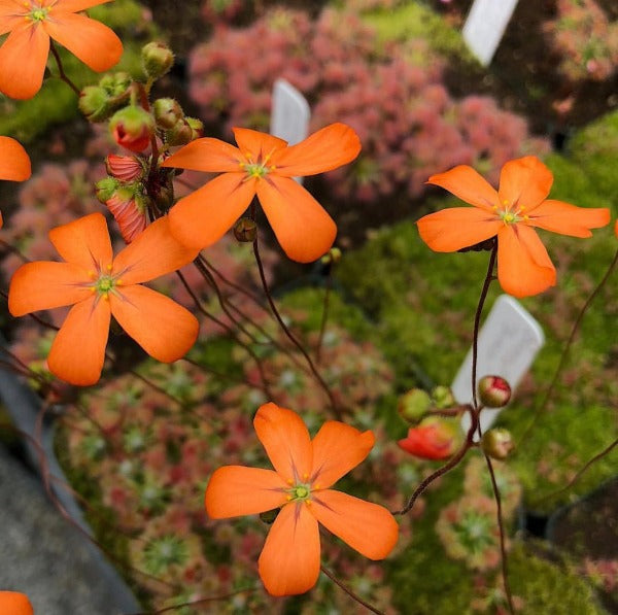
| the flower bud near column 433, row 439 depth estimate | 0.170m. |
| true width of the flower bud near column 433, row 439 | 0.007m. |
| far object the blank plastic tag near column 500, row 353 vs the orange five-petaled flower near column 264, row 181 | The blank plastic tag. |
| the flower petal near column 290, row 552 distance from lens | 0.155m. |
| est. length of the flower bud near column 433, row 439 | 0.011m. |
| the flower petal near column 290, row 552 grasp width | 0.008m. |
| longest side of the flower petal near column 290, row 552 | 0.014m. |
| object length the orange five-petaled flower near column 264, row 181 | 0.030m. |
